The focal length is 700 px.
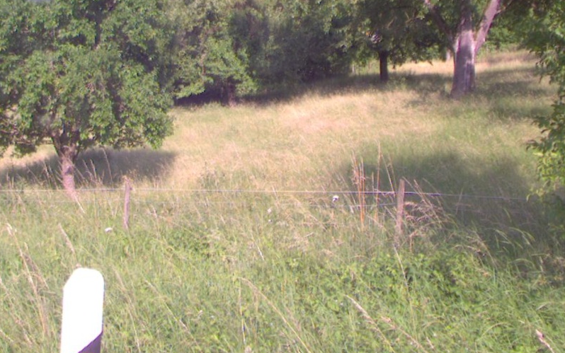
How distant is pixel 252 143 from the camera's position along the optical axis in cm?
2460

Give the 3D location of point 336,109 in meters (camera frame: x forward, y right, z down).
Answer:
(29.21, 2.19, -2.70)

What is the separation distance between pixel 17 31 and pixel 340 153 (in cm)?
912

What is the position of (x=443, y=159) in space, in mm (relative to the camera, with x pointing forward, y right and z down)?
(15646, 3476, -372)

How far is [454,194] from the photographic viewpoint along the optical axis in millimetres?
12726

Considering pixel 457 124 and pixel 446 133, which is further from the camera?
pixel 457 124

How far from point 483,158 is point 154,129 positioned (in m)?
7.15

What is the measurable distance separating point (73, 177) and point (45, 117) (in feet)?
7.79

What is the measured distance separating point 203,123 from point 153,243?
1034 inches

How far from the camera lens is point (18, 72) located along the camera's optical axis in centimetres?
1244

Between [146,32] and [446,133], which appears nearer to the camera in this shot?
[146,32]

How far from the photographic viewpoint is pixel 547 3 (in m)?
32.7

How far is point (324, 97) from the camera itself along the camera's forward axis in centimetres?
3599

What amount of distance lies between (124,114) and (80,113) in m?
0.98

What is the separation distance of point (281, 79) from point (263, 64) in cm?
168

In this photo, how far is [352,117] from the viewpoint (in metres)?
24.7

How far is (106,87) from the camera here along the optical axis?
13.1 m

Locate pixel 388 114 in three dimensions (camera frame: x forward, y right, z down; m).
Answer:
(23.89, 3.52, -2.03)

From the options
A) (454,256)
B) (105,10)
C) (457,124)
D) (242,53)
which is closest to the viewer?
(454,256)

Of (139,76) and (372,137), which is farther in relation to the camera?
(372,137)

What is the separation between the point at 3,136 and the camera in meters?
16.1

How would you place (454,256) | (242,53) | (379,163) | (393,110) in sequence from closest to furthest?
(454,256), (379,163), (393,110), (242,53)

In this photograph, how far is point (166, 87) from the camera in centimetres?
1606
